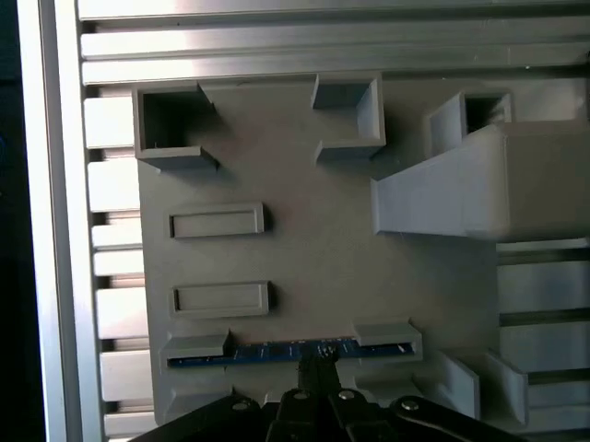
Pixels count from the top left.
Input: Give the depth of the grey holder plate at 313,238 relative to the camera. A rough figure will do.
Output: In camera coordinates, the grey holder plate at 313,238 has a depth of 22 cm.
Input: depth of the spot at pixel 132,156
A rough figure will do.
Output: Along the camera's viewing axis, the spot at pixel 132,156 is 23 cm out.
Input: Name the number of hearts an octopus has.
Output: Three hearts
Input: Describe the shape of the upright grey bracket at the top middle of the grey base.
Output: It is shaped like a squared-off U, open toward the left.
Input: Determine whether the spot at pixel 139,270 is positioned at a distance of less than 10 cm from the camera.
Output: no
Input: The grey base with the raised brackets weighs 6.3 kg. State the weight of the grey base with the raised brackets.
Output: 6.3 kg
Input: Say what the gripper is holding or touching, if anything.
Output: The gripper is at the middle of a thin blue strip that looks like a circuit board, and it seems to be holding or touching it.
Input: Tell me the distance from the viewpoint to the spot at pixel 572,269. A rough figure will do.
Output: The camera depth at the spot at pixel 572,269 is 23 cm.
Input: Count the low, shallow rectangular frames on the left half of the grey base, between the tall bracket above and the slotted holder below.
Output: There are two shallow rectangular frames.
